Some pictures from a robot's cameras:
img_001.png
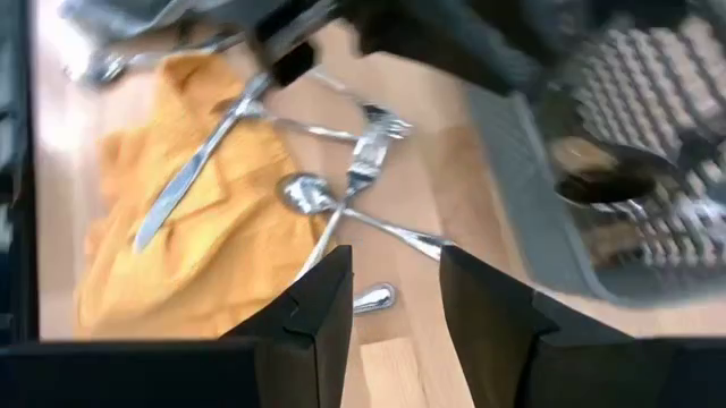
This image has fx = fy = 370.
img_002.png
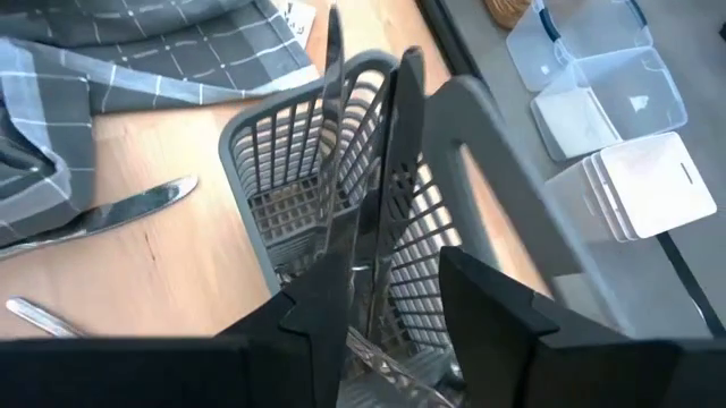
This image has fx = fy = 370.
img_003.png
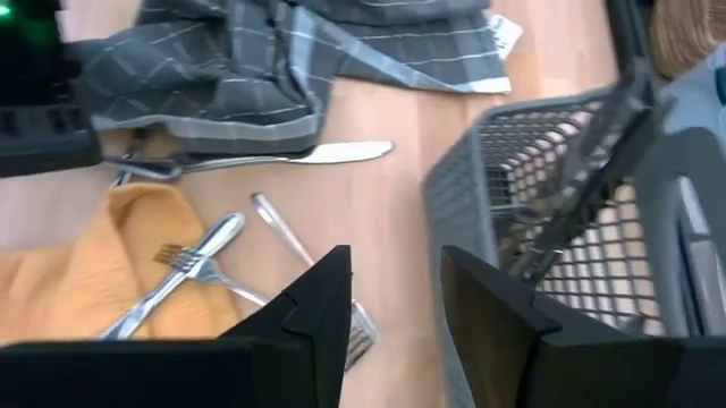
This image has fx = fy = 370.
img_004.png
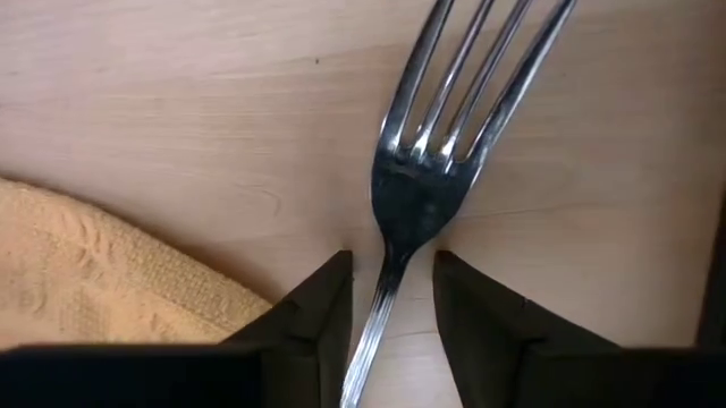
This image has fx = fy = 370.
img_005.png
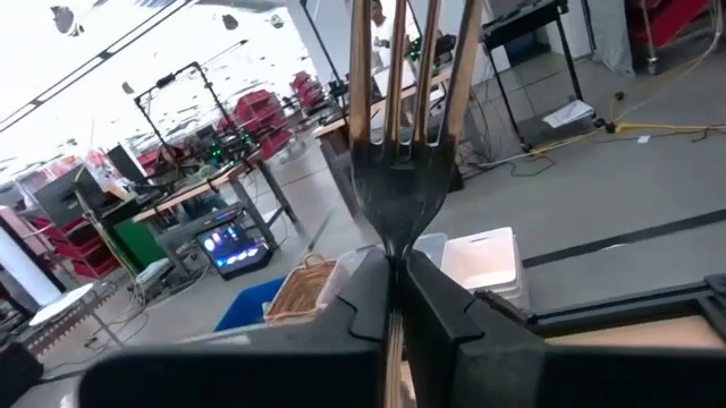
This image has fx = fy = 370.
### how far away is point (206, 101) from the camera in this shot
389.4 cm

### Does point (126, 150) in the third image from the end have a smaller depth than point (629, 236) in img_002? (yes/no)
yes

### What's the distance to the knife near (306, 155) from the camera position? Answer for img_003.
35.3 cm

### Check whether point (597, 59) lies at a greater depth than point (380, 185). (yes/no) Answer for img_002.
yes

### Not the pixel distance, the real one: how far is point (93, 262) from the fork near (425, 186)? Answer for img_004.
9.1 cm

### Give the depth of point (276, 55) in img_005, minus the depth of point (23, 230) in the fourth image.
458.4 cm

